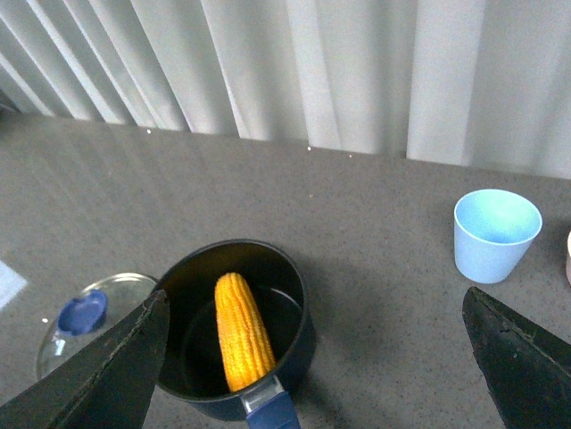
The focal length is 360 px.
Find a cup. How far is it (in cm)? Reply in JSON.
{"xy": [498, 223], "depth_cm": 37.7}
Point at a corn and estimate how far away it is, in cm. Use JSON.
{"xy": [248, 359], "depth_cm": 32.0}
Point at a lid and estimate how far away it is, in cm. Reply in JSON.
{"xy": [126, 290], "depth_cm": 48.4}
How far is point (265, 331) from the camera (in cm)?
36.0
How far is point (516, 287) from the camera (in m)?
0.379
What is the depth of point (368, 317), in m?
0.391
